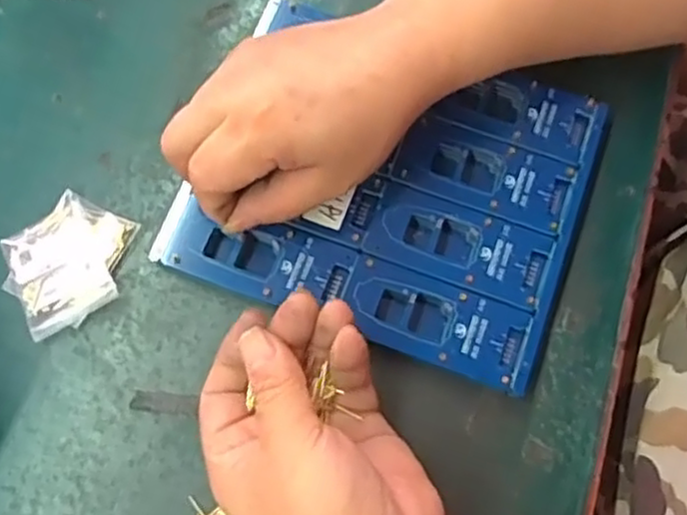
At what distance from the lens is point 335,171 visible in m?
0.316

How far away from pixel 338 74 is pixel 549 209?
0.133 metres

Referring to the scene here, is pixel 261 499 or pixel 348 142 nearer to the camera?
pixel 261 499

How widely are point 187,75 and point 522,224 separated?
201mm

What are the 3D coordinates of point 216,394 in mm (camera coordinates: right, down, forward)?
(-56, 60, 317)

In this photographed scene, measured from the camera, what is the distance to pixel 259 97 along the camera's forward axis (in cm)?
29.8

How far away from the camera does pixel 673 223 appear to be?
1.671ft

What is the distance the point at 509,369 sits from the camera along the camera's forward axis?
341 millimetres

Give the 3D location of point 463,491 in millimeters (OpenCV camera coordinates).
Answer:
(57, 110, 338)

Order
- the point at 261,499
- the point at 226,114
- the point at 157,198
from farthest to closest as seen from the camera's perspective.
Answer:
1. the point at 157,198
2. the point at 226,114
3. the point at 261,499

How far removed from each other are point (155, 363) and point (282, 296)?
7.1 centimetres

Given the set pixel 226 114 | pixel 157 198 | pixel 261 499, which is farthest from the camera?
pixel 157 198

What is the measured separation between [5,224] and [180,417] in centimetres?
13.8

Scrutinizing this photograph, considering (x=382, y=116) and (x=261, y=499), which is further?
(x=382, y=116)

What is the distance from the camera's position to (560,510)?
0.338m

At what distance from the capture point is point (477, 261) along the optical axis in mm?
355

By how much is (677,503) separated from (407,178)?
0.636 ft

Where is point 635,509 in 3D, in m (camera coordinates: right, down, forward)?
(0.140, 0.120, 0.341)

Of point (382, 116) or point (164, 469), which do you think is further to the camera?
point (164, 469)

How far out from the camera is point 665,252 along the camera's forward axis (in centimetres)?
43.5

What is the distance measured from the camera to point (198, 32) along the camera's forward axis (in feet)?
1.346

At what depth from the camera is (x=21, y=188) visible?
38.1cm

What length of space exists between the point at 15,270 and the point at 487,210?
0.238m
